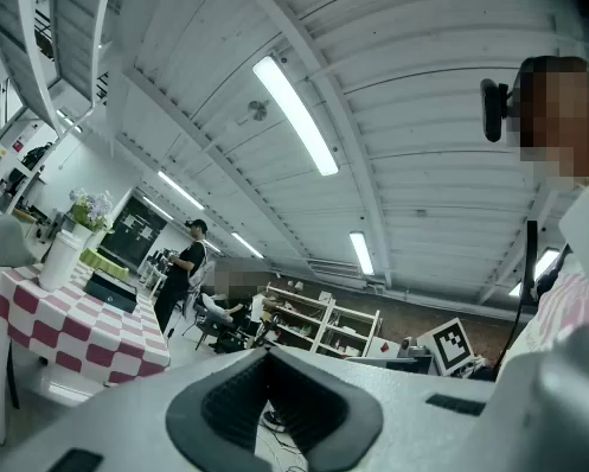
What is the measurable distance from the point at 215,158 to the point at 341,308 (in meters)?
3.735

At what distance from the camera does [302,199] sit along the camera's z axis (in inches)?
116.89

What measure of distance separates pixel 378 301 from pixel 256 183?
369.4 cm

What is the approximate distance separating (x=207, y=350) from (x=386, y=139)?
13.037 feet

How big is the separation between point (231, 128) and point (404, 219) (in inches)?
98.14

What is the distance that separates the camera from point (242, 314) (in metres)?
2.909

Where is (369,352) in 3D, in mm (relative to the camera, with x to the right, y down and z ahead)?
(1492, 2146, 2915)

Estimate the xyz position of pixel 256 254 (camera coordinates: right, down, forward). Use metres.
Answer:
(-1.071, 0.515, 4.977)

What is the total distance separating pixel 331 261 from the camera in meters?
4.293

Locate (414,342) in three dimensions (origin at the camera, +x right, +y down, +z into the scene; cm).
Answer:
(20.1, 16.3, 24.0)

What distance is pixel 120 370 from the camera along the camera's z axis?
30.1 centimetres

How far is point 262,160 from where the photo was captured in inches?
99.69

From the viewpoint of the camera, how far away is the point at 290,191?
9.502 feet

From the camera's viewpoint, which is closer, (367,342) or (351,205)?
(351,205)

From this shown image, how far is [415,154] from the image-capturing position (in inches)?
64.79

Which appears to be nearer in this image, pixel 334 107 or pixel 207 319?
pixel 334 107

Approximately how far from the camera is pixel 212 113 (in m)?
2.031

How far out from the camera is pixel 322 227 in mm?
3387

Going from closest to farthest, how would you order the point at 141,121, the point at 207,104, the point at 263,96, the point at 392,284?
the point at 263,96 → the point at 207,104 → the point at 141,121 → the point at 392,284

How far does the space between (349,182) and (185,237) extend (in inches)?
207.24

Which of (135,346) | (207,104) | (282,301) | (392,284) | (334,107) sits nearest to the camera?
(135,346)

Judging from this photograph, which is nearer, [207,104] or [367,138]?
[367,138]

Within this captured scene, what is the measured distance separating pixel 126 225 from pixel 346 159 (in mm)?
5811
